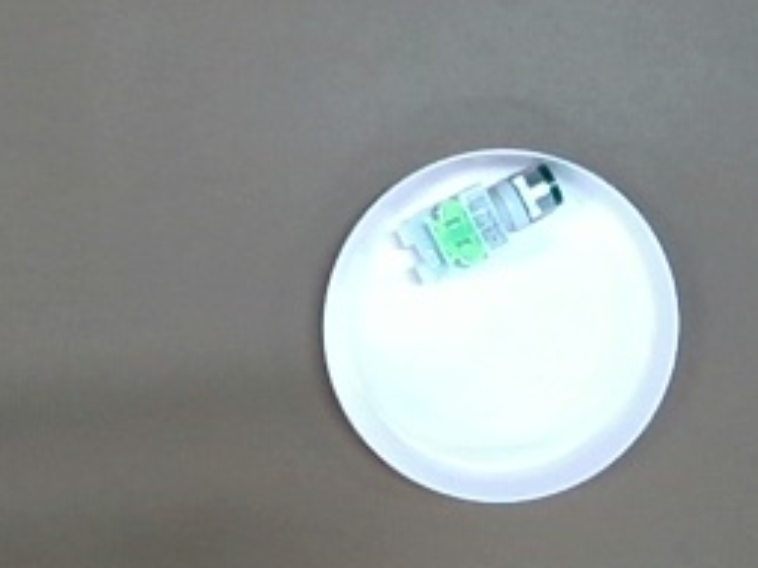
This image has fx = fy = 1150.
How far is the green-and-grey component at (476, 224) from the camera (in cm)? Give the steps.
Actual size ≈ 8.1 cm
Endpoints: (413, 256), (557, 184)
Size in pixels = √((557 − 413)² + (256 − 184)²) = 161 px
Depth = focal length × actual size / size in pixels = 1150 × 8.1 / 161 = 57.9 cm
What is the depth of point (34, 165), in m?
0.610
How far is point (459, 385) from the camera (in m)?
0.614
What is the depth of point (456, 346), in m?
0.613
